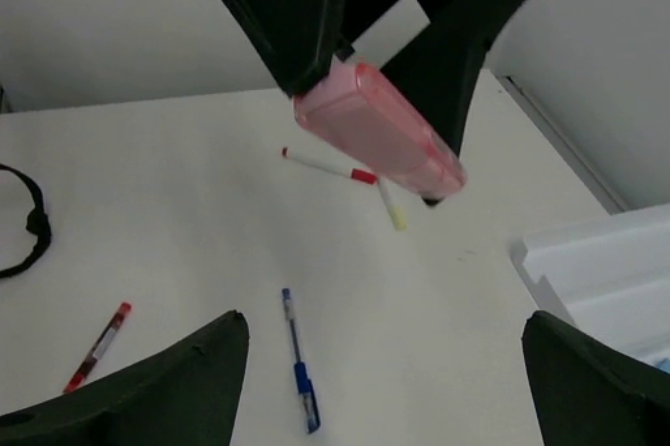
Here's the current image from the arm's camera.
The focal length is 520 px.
If the wrist rolled 180 degrees so the camera is upside down, would the red pen at <108, 334> show up to the right or left of the pink highlighter at <355, 110>? -> Right
If we cropped this photo down to only its left half, would the red pen at <108, 334> still be in it? -> Yes
